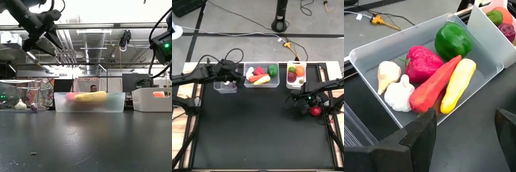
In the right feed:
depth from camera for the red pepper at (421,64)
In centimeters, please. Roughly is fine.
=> 29 cm
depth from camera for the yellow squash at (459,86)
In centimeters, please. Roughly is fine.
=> 29 cm
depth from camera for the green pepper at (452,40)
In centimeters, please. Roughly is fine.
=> 33 cm
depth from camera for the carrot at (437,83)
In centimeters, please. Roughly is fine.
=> 28 cm
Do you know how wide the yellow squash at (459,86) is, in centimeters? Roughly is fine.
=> 3 cm
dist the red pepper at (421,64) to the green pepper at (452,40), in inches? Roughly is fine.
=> 4 in
